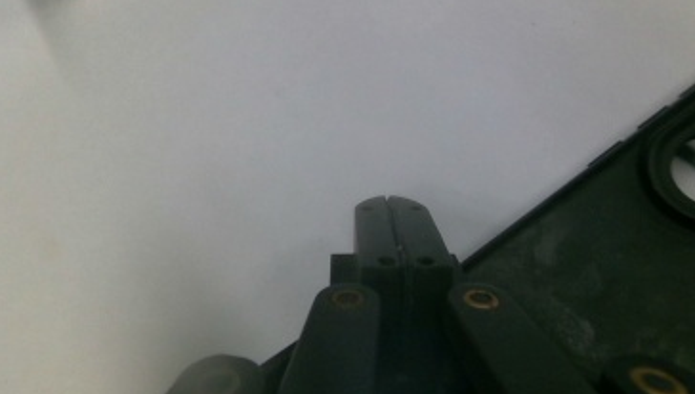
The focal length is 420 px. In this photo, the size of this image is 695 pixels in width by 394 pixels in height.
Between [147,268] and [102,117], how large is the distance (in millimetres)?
64

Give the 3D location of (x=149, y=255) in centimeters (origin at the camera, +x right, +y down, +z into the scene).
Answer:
(-6.3, 1.9, 13.3)

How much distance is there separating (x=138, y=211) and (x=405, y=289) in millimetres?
105

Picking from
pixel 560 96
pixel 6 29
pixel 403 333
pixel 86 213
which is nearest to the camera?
pixel 403 333

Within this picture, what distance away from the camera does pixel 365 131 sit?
0.425ft

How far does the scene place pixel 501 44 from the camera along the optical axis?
5.05 inches

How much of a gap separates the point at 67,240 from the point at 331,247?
94mm

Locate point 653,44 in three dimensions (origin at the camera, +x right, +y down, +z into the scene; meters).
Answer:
(0.087, -0.043, 0.118)

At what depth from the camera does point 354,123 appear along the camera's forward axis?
0.131 meters

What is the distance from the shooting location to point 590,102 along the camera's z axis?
117mm

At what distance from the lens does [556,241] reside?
0.094 meters

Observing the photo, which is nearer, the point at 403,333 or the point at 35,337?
the point at 403,333

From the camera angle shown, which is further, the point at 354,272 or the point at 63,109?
the point at 63,109

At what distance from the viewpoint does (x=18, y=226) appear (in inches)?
5.84

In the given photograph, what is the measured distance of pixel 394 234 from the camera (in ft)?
0.276

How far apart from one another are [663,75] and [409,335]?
10.5 cm

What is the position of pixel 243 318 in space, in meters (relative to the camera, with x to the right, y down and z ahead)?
(-0.030, 0.035, 0.120)

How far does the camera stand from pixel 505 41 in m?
0.128

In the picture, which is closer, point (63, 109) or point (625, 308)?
point (625, 308)

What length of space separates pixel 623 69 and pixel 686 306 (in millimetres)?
69

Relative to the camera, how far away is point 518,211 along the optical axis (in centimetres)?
11.2

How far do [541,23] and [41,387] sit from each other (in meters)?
0.191

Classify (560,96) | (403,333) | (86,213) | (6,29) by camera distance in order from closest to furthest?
(403,333), (560,96), (86,213), (6,29)
